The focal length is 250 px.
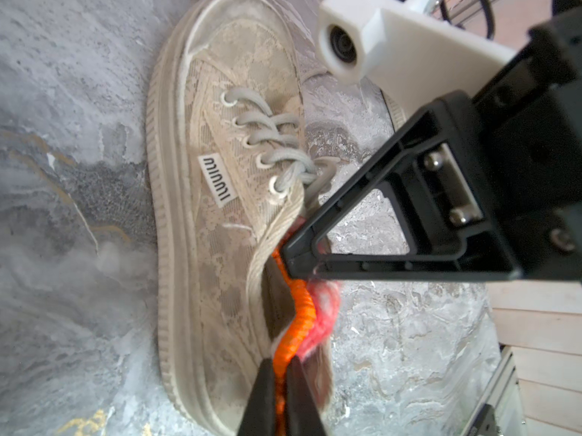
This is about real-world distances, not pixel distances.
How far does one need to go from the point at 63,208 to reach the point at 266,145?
4.11 inches

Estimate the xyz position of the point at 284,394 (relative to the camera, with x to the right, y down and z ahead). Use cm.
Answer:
(-0.2, 5.1, 7.7)

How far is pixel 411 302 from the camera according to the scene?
1.069 ft

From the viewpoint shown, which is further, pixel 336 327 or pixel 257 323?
pixel 336 327

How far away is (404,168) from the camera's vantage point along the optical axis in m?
0.102

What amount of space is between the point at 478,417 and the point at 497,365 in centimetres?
15.0

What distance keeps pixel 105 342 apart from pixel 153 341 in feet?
0.074

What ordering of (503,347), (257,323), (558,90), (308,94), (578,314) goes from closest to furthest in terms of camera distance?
(558,90), (257,323), (308,94), (578,314), (503,347)

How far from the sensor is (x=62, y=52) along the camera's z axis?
130mm

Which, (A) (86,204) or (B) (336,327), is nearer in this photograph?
(A) (86,204)

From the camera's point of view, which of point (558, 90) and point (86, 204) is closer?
point (558, 90)

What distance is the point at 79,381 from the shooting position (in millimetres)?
114

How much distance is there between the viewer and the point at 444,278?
0.305ft

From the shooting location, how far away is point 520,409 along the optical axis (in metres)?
0.563

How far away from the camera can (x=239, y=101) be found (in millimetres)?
146

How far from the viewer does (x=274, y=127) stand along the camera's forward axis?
0.138m

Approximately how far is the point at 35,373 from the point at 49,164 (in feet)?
0.297

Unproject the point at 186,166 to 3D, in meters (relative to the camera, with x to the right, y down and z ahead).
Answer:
(-0.055, -0.025, 0.130)

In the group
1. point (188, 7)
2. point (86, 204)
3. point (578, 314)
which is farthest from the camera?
point (578, 314)

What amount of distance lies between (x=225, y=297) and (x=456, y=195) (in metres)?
0.099

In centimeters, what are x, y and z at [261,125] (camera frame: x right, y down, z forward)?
(-1.7, -4.7, 13.7)

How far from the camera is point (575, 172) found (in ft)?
0.230

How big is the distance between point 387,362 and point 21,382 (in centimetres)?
29.0
